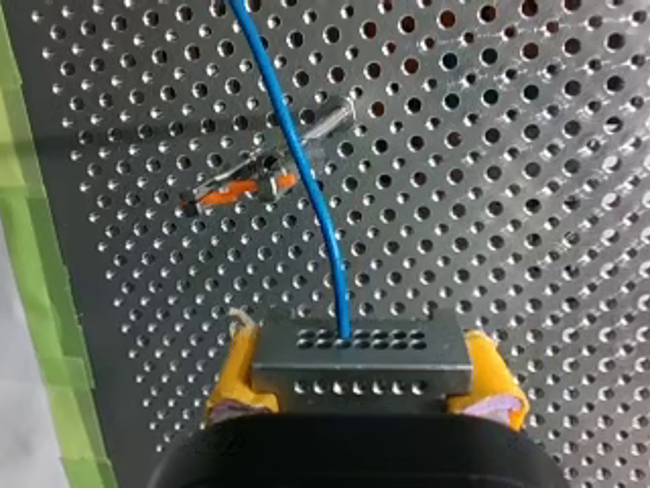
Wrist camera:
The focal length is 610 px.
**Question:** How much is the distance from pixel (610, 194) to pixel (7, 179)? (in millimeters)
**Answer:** 368 millimeters.

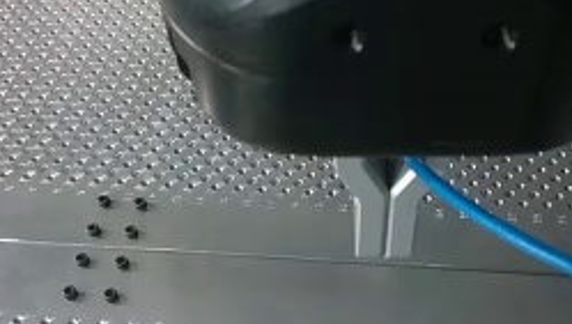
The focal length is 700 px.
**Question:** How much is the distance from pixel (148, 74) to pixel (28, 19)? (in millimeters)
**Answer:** 164 millimeters.

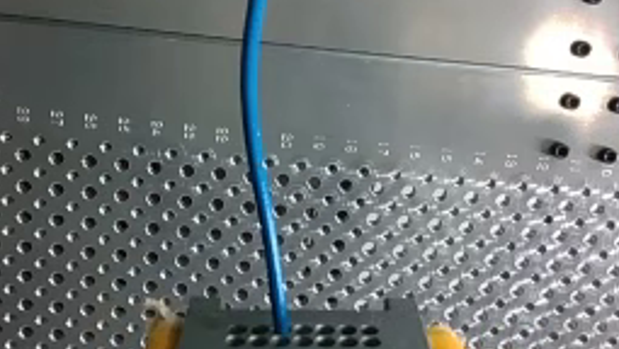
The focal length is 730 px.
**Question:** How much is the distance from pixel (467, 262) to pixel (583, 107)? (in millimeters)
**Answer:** 118 millimeters.

